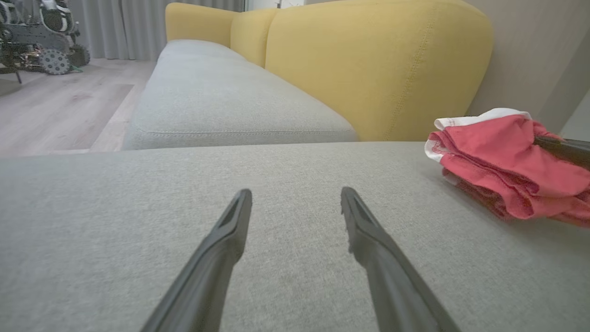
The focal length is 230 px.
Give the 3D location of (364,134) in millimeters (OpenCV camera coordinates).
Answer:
(203, -90, 667)

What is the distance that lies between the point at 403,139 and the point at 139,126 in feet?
2.065

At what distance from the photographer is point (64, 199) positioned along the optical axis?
18.3cm

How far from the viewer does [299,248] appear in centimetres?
16.7

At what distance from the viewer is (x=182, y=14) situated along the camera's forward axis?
2137 mm

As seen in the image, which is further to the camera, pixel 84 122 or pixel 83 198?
pixel 84 122

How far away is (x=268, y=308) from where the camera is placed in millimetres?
127

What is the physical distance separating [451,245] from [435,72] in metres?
0.499

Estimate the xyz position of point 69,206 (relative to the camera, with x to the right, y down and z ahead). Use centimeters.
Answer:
(-18.6, 3.3, 17.6)

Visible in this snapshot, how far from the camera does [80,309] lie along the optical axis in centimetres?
11.1

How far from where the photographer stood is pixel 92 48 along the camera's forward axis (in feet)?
8.355

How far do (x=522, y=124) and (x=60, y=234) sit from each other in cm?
48.4

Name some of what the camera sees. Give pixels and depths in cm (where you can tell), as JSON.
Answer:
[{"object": "yellow backrest", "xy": [368, 69], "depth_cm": 63.9}, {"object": "wheeled machine", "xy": [40, 41]}, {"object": "garment", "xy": [498, 170], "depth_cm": 23.9}]

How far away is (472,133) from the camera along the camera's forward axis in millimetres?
275

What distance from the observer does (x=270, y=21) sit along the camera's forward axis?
1.355 metres

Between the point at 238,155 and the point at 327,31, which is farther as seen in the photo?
the point at 327,31

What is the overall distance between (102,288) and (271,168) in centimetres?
18.3
